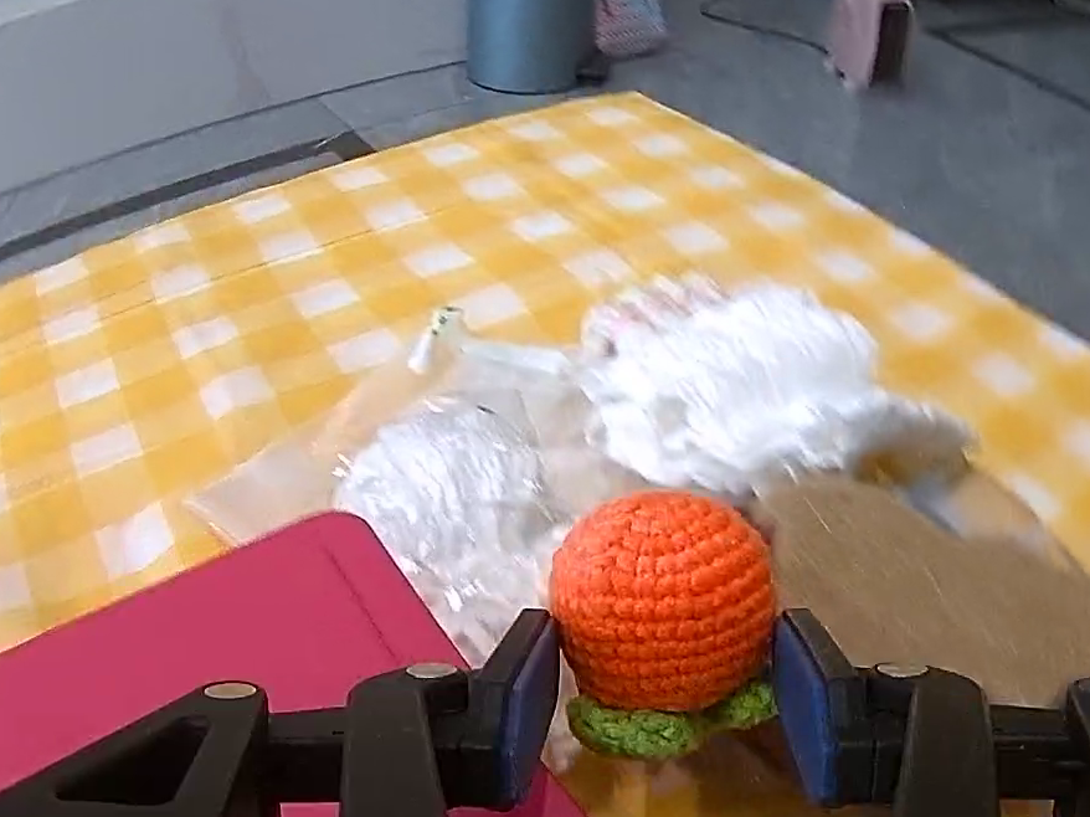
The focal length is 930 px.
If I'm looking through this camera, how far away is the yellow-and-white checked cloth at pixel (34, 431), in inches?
13.0 inches or so.

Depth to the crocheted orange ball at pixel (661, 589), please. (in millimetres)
I'd estimate 133 millimetres.

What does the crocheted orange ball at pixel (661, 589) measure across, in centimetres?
3.4 centimetres, roughly.

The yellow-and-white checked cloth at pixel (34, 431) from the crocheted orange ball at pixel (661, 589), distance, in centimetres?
33.7 centimetres

